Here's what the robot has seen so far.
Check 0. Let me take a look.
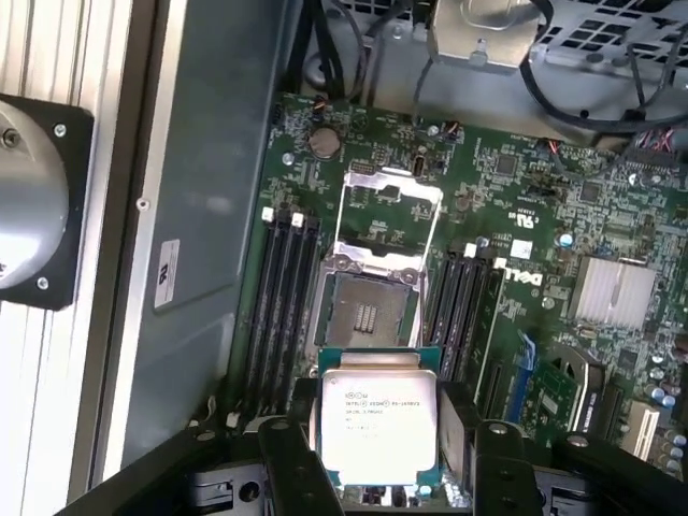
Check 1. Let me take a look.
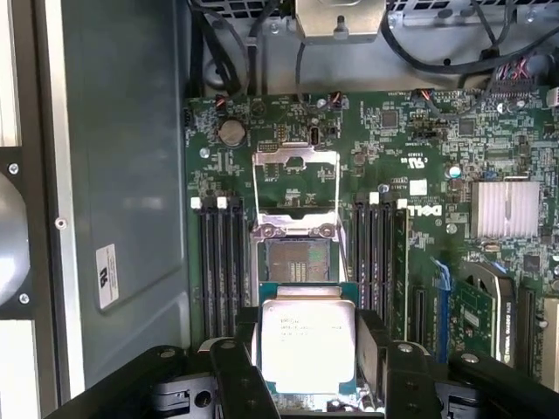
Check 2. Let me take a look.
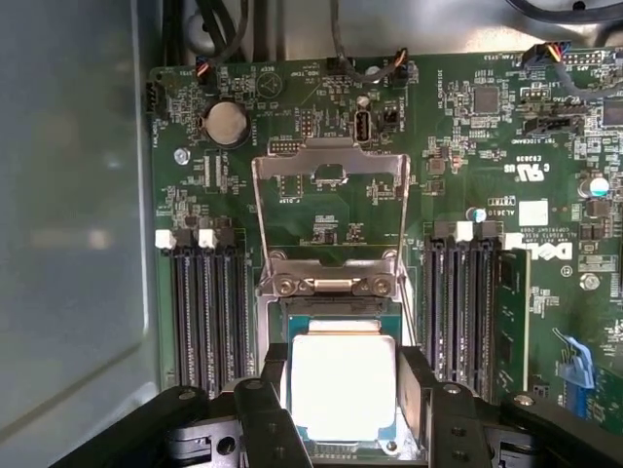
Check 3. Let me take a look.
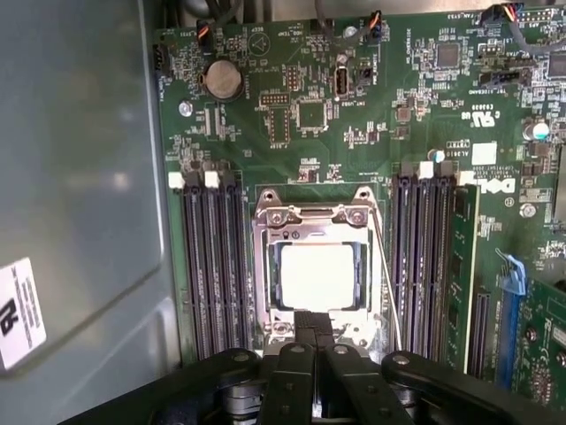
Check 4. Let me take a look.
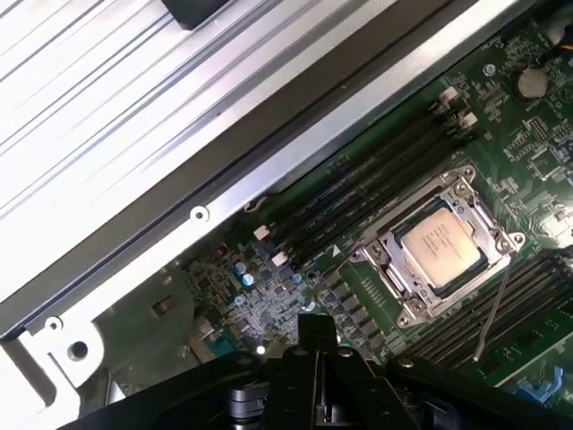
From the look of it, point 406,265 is 23 centimeters from the camera.
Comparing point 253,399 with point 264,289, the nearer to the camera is point 253,399.
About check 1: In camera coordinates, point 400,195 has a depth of 27 centimeters.
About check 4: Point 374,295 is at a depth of 24 centimeters.
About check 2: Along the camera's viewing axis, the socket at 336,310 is 16 centimeters out.
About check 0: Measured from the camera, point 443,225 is 29 centimeters away.
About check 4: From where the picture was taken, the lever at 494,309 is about 23 centimeters away.
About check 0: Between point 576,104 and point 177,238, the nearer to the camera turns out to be point 177,238.
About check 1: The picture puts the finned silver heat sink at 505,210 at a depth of 25 centimeters.
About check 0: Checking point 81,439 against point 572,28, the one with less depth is point 81,439.
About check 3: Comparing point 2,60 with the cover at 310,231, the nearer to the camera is point 2,60.
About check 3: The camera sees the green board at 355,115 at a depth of 20 centimeters.
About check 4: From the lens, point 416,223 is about 23 centimeters away.
